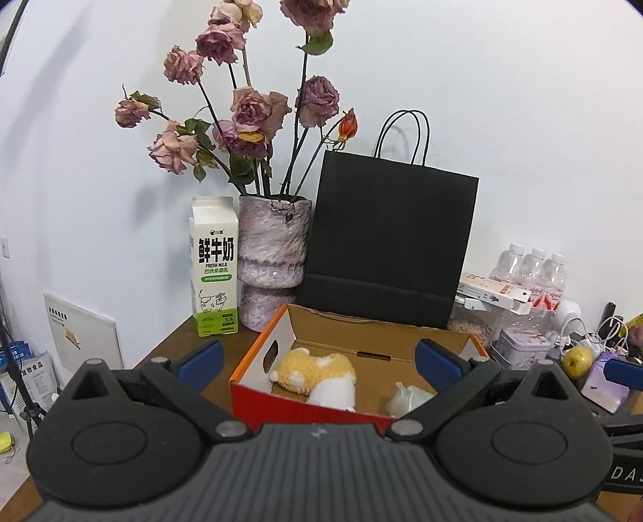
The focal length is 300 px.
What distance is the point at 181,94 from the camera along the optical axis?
1.750 ft

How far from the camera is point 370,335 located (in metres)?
0.48

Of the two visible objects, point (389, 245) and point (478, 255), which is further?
point (478, 255)

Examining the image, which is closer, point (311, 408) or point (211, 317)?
point (311, 408)

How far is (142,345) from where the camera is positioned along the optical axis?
0.72m

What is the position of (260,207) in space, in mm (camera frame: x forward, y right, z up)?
(453, -93, 93)

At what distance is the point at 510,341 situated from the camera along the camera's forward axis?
0.47 m

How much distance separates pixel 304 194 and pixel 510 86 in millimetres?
502

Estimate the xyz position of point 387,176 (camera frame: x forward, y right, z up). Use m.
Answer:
(0.440, 0.104, 0.140)

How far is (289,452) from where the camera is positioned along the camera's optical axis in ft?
0.17

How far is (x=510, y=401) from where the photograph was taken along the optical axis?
63 millimetres

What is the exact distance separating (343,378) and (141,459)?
1.081 feet

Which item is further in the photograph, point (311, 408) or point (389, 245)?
point (389, 245)

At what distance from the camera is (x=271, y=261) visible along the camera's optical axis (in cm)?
47.4

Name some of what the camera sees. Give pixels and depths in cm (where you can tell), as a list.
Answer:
- black paper bag (390, 245): 46.2 cm
- milk carton (213, 277): 46.2 cm
- brown worktop (169, 353)
- mottled purple vase (273, 257): 47.3 cm
- cardboard box (261, 353): 36.7 cm

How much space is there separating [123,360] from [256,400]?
744mm

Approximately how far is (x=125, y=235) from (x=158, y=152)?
1.359 feet

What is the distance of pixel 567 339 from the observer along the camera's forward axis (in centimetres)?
51.6
